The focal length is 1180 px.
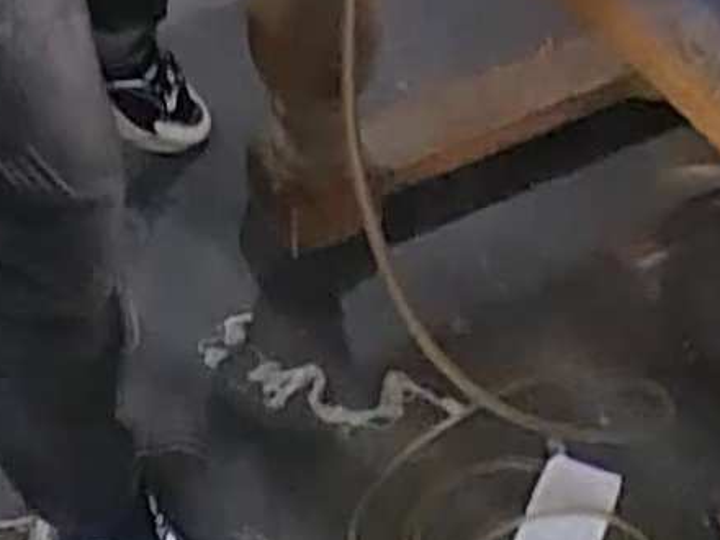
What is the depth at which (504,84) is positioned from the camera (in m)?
1.53

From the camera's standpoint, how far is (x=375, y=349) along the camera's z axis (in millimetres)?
1310

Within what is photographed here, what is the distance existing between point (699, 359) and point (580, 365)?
130 millimetres

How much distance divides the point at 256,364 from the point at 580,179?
48.1 cm

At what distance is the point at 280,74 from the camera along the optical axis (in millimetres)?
1190

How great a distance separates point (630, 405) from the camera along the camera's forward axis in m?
1.29

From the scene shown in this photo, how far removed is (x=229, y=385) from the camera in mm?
1271

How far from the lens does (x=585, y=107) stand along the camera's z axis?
4.964 ft

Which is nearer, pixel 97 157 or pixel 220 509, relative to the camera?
pixel 97 157

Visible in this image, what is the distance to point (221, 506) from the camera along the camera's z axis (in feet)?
3.87

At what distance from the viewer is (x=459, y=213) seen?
148.2cm

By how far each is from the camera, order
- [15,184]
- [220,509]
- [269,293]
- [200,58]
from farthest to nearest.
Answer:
1. [200,58]
2. [269,293]
3. [220,509]
4. [15,184]

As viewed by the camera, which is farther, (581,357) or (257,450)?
(581,357)

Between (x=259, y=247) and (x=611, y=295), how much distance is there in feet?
1.36

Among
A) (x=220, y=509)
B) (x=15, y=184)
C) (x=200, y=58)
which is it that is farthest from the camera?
(x=200, y=58)

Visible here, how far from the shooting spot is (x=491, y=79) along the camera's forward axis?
5.009 ft

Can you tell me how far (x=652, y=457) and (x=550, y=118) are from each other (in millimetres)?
483

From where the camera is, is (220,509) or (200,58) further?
(200,58)

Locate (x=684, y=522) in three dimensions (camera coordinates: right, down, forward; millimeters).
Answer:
(327, 255, 1182)

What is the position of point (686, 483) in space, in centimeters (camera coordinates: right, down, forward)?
(33.6, 22.0, 121.0)

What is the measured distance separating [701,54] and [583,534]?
2.285 ft

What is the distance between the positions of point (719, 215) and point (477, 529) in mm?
494

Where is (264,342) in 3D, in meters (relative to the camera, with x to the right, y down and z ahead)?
(-0.107, 0.082, 1.311)
